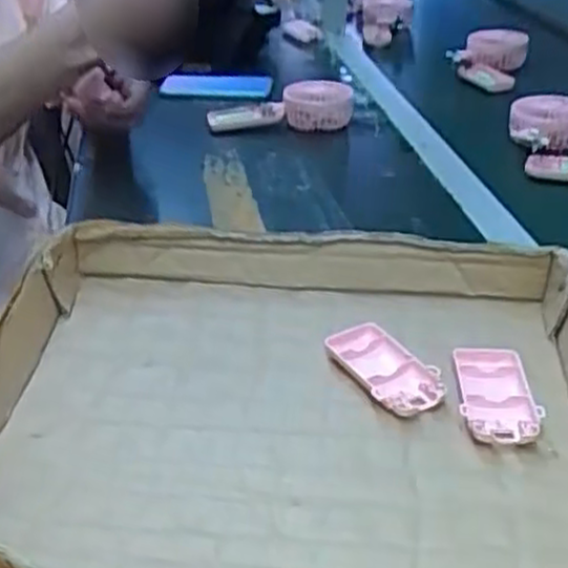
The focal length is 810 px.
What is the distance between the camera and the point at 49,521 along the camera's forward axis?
460 mm

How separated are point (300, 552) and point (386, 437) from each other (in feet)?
0.40

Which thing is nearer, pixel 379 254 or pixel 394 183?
pixel 379 254

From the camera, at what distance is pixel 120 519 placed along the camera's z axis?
0.46 m

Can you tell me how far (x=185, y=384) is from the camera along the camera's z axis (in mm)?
594

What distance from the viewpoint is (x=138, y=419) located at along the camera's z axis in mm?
556

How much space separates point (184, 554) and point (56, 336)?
0.25 metres

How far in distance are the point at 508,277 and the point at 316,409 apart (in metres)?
0.21

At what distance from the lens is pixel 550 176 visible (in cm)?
96.5

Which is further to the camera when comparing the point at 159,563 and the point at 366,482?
the point at 366,482

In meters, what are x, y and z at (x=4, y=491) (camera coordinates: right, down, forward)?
(-0.172, 0.128, 0.486)

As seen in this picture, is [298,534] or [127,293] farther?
[127,293]

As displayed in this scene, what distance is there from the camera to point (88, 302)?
2.213 feet

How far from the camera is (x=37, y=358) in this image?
61.9cm

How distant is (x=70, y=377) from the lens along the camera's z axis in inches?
23.49

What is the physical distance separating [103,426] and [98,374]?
0.213 feet

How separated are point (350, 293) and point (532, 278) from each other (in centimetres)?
14.6

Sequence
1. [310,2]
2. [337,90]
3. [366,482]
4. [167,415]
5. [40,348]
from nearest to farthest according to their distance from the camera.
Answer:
[366,482]
[167,415]
[40,348]
[337,90]
[310,2]

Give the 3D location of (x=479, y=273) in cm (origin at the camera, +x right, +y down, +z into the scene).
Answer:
(16.0, -0.8, 67.8)

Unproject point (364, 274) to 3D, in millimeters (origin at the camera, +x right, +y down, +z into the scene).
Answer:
(68, -7, 691)

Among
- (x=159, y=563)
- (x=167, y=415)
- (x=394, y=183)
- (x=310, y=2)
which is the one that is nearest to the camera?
(x=159, y=563)

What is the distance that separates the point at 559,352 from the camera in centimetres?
62.2

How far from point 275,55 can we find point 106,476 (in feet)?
3.91
